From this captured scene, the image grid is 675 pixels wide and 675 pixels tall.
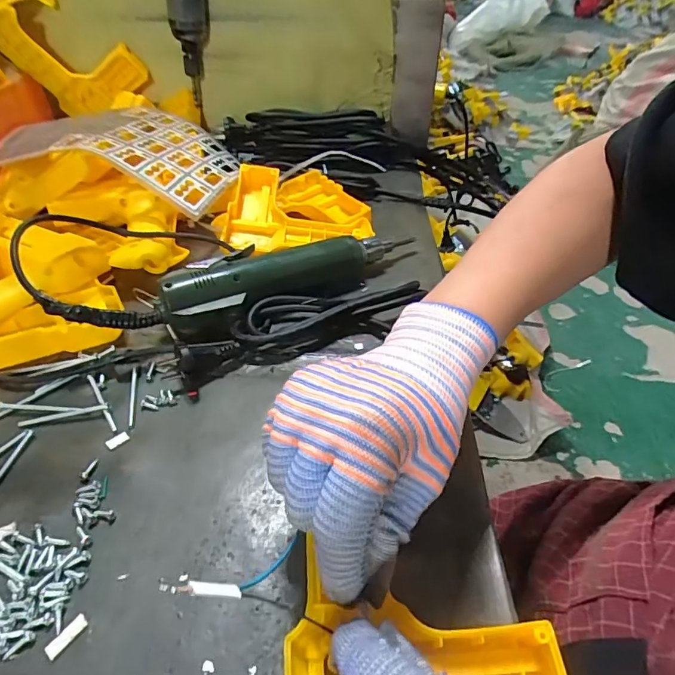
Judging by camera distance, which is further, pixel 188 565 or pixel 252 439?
pixel 252 439

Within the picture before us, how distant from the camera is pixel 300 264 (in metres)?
0.412

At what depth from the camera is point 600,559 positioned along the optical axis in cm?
30.3

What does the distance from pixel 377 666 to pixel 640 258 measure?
26.0 centimetres

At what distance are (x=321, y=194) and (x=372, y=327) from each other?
0.805ft

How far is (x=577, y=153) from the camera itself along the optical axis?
30.6 cm

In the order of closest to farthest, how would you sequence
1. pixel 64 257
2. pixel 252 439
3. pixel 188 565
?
pixel 188 565, pixel 252 439, pixel 64 257

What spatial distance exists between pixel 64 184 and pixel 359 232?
30.4 centimetres

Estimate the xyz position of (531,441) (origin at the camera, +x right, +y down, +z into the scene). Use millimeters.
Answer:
(493, 263, 1181)

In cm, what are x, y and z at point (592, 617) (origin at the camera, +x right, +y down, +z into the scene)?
(15.3, 16.8, 28.0)

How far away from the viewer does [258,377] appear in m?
0.360

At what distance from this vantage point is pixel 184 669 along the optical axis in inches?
8.75

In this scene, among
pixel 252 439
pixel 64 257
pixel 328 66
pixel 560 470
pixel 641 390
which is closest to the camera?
pixel 252 439

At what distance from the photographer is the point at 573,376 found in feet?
4.456

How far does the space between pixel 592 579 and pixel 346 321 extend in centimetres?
24.8

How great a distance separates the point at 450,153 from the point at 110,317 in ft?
6.609

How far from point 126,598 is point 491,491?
1062mm

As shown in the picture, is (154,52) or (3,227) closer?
(3,227)

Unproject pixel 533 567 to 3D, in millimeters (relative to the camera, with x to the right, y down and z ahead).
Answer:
(150, 176, 355)

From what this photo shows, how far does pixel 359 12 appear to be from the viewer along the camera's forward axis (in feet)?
2.049

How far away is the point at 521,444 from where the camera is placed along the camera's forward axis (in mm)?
1189

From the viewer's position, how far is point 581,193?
284 mm

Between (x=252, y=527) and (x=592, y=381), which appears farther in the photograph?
(x=592, y=381)
